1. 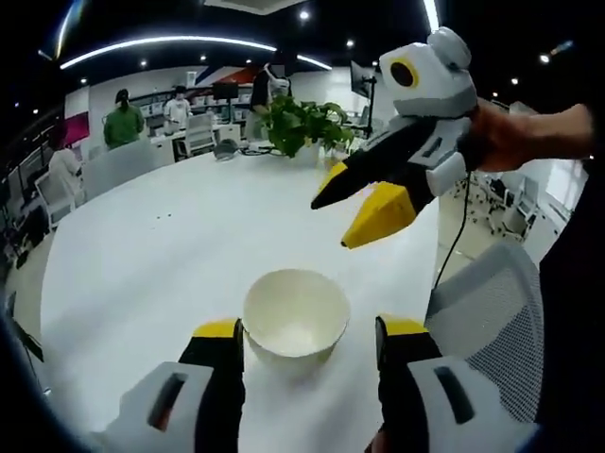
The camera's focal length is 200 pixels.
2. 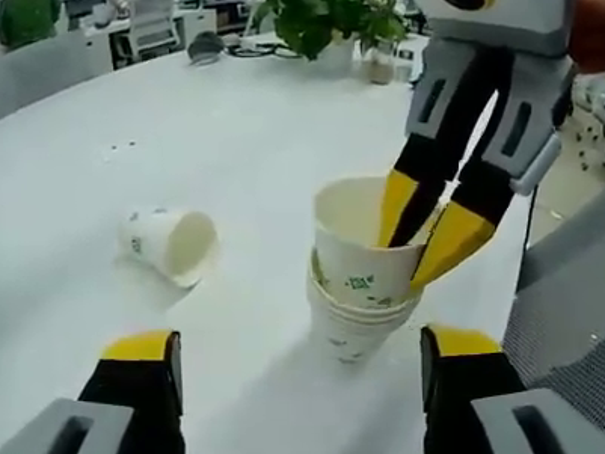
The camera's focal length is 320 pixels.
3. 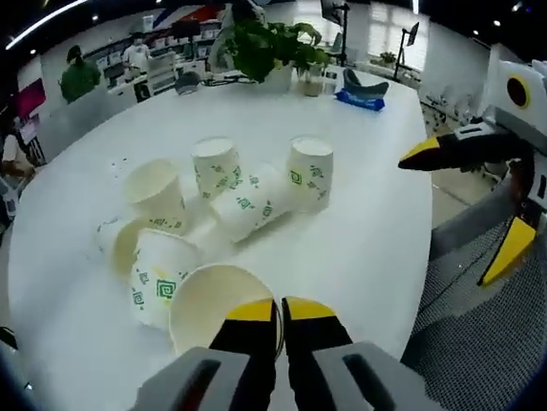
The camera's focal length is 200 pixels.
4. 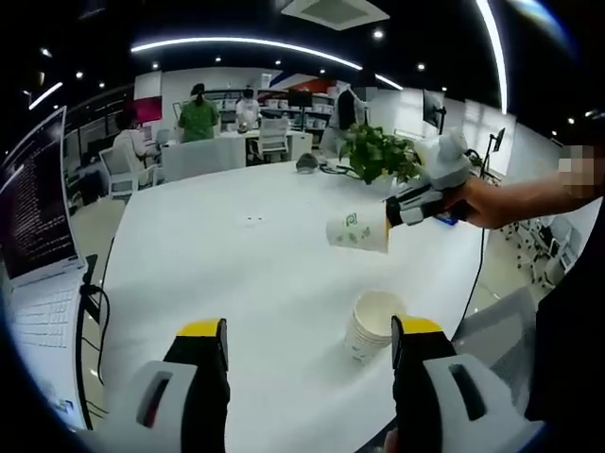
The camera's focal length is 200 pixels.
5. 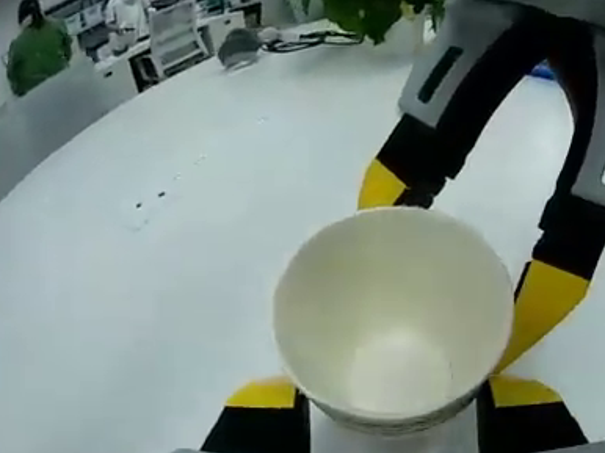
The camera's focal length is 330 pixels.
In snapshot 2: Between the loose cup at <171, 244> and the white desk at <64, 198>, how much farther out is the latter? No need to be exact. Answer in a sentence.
The white desk at <64, 198> sits 11 cm further back.

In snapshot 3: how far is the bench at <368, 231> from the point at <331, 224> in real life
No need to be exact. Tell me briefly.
5 cm or so.

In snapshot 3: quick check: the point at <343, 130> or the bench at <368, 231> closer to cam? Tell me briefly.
the bench at <368, 231>

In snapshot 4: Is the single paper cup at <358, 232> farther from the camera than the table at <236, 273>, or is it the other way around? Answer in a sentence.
The table is the more distant one.

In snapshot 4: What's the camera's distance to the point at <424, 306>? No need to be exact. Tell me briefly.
Looks like 36 cm.

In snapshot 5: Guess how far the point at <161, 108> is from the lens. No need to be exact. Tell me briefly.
About 66 cm.

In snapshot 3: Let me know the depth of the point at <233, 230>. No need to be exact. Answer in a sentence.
Its depth is about 21 cm.

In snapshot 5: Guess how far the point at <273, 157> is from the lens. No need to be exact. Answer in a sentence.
It's roughly 40 cm from the lens.

